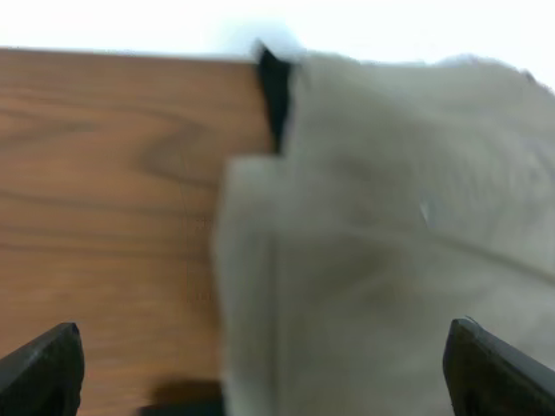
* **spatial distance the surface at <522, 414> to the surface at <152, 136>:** 0.249 meters
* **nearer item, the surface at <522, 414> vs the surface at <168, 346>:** the surface at <522, 414>
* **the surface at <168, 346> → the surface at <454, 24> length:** 0.268 meters
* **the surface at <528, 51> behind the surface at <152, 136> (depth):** 0.042 meters
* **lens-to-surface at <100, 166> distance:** 0.260 meters
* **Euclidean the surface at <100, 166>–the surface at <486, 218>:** 0.223 meters
